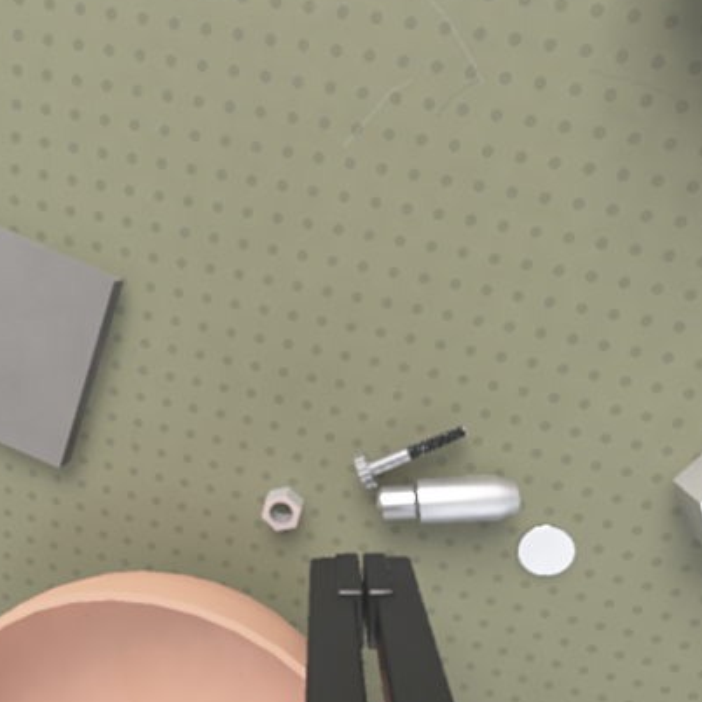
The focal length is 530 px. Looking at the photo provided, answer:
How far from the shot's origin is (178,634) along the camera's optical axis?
20.3cm

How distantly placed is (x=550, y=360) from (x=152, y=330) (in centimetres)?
13.4

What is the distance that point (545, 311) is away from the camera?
173 mm

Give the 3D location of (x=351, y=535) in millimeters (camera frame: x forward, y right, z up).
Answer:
(194, 0, -68)

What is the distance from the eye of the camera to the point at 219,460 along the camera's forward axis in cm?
19.1

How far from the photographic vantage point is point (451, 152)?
166 millimetres

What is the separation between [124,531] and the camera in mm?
200

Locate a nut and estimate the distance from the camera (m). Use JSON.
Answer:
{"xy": [278, 517], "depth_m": 0.191}

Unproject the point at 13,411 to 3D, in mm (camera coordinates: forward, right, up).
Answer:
(185, -122, -22)

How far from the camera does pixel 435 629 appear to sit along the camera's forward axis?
199 mm

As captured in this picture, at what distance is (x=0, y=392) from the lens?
18.4 centimetres

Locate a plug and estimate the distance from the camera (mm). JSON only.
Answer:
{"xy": [449, 500], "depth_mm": 173}

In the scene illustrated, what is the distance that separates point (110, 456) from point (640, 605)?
20.0 cm

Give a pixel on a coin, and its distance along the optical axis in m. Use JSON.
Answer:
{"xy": [545, 549], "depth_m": 0.187}

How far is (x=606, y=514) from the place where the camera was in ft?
0.61

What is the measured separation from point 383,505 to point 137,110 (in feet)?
0.49

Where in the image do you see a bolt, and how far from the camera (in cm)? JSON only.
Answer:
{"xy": [402, 454], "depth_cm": 17.7}
